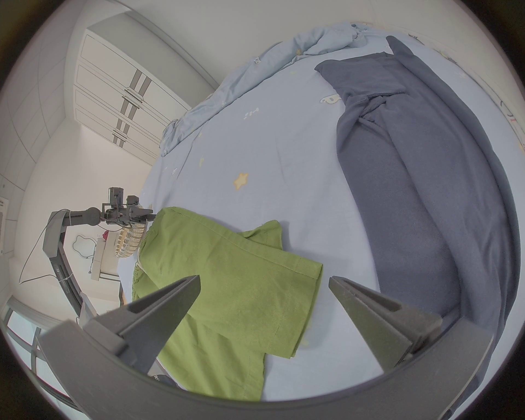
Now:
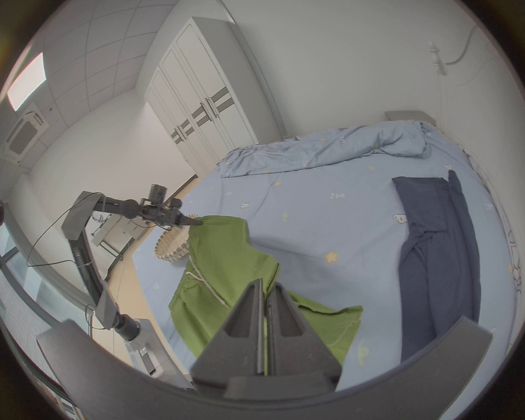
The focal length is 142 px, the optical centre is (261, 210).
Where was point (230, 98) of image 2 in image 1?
[147, 78]
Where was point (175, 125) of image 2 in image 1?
[112, 130]
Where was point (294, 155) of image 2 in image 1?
[213, 99]
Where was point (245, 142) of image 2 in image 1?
[180, 114]
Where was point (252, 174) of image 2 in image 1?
[183, 139]
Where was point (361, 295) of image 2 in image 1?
[283, 217]
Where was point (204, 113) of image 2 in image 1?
[130, 104]
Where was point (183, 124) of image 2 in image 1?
[117, 125]
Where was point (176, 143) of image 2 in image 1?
[121, 146]
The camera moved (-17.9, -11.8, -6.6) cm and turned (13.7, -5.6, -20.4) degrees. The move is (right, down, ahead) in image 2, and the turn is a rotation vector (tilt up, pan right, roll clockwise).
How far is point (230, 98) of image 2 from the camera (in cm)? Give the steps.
In image 1: (147, 78)
Lens distortion: too large to triangulate
Estimated depth ≈ 108.6 cm
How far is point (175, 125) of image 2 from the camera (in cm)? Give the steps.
In image 1: (112, 130)
Lens distortion: too large to triangulate
Estimated depth ≈ 167.7 cm
